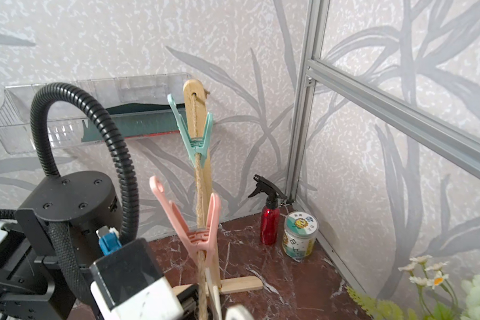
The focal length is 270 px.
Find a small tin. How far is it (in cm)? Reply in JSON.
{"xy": [300, 224], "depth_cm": 67.6}
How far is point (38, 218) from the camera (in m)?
0.18
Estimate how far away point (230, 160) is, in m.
0.77
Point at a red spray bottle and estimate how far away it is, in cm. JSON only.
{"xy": [268, 229], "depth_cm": 70.7}
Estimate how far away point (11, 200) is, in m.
0.64
